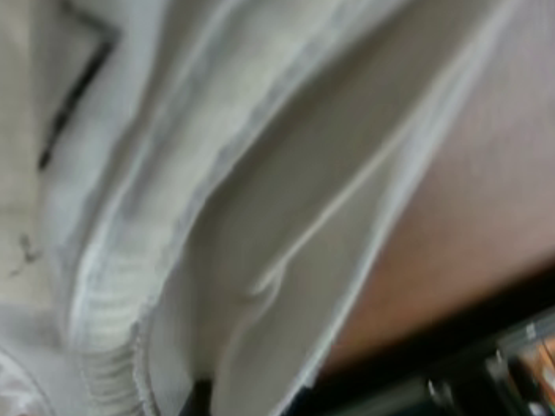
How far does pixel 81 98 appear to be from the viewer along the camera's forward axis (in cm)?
9.7

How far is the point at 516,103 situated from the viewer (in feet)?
0.51

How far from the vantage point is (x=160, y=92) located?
10.1 cm

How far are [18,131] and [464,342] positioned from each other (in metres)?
0.25

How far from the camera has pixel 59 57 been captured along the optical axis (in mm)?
91

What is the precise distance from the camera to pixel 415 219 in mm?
186

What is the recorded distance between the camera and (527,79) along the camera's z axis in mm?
147

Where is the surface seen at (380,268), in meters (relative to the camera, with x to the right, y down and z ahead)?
(0.040, 0.024, 0.207)

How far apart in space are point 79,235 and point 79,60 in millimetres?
42

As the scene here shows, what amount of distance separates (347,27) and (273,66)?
0.02m

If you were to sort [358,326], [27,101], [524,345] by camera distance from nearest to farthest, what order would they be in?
[27,101] < [358,326] < [524,345]

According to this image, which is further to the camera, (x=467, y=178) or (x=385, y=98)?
(x=467, y=178)

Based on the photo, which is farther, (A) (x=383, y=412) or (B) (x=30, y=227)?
(A) (x=383, y=412)

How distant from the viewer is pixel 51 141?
0.10 metres

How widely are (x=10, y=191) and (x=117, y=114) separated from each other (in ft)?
0.10

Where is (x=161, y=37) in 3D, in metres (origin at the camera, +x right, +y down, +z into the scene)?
(-0.022, -0.032, 0.094)

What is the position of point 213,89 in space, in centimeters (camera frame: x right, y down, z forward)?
(-1.3, -2.4, 10.4)

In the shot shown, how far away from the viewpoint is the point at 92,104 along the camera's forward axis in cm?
9.9

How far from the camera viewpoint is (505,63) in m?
0.14

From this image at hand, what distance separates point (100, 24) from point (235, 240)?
0.182 feet

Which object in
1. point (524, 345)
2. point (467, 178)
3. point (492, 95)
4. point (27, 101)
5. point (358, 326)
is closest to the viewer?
point (27, 101)

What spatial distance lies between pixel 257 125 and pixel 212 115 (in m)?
0.01

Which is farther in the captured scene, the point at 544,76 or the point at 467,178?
the point at 467,178
